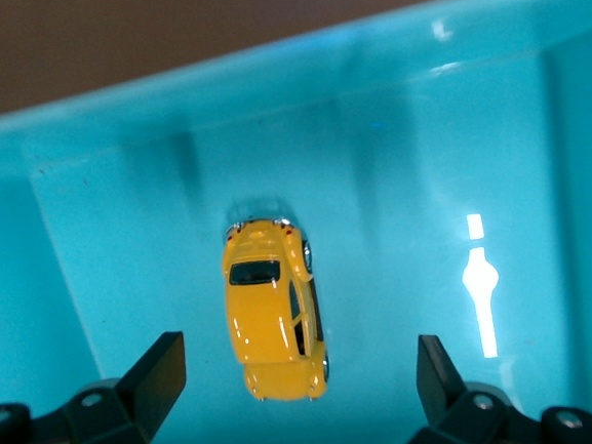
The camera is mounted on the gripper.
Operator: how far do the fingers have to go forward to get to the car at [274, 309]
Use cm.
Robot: 3.0
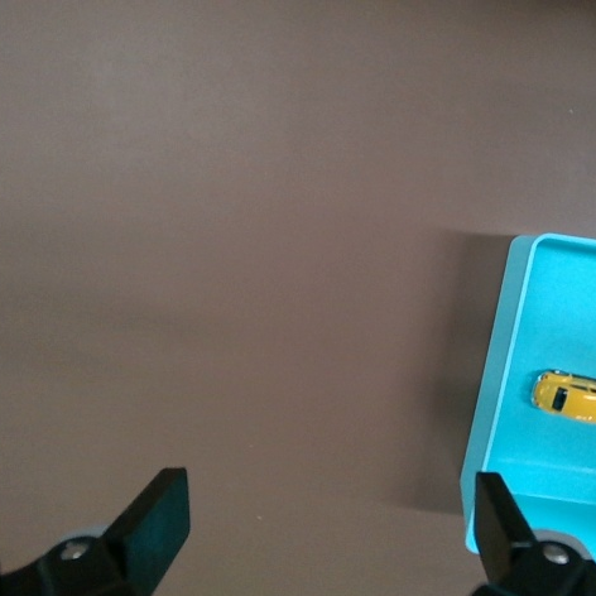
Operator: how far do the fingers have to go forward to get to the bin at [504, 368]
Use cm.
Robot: 27.4
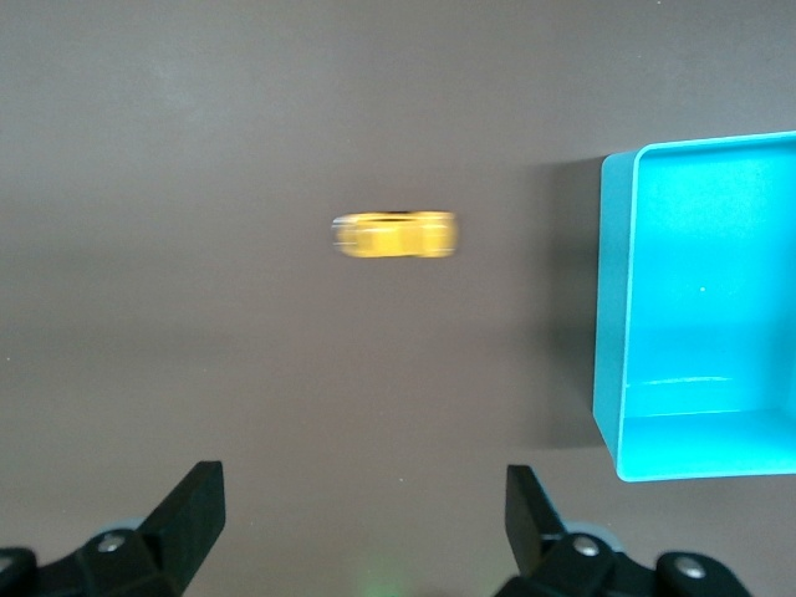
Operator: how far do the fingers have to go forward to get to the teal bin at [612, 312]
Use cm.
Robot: 31.1
